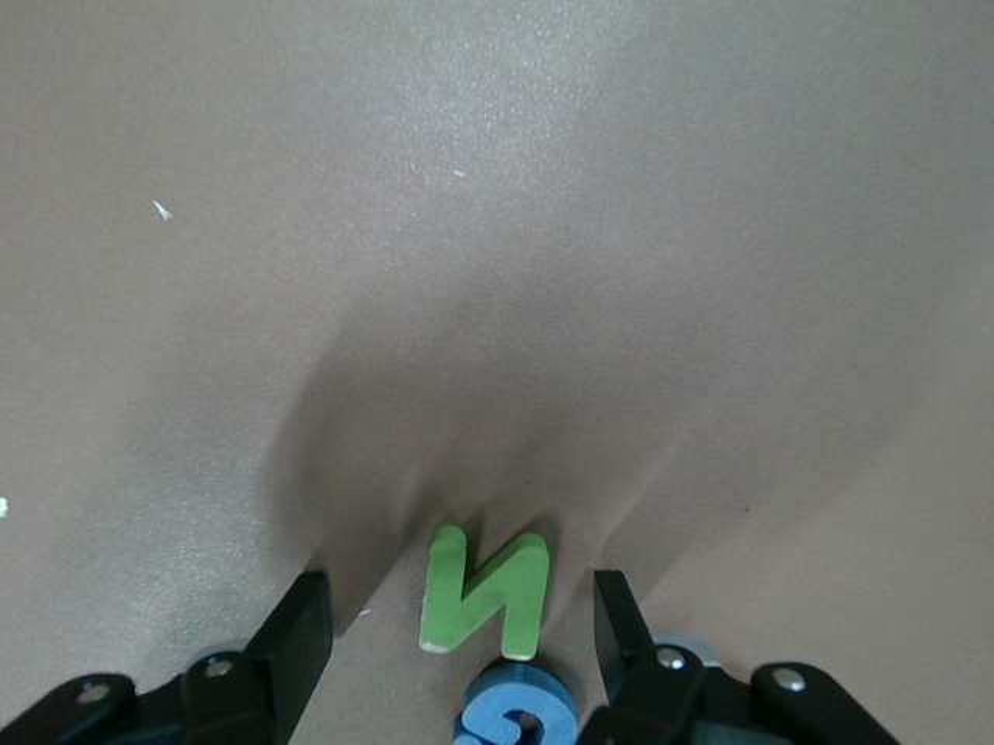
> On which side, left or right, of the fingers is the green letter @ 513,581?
right
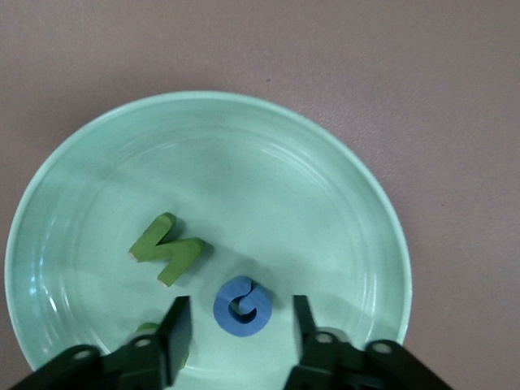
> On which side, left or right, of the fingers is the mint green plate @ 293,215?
right
